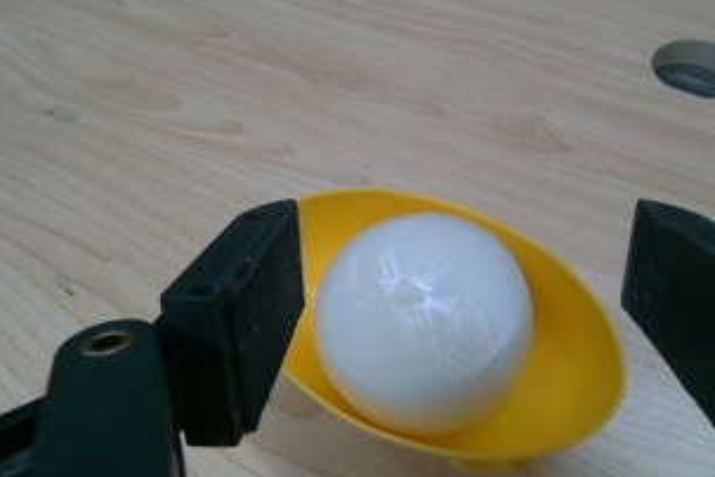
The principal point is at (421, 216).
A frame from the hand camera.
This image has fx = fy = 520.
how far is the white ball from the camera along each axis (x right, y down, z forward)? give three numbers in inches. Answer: 0.0, 1.1, 5.6
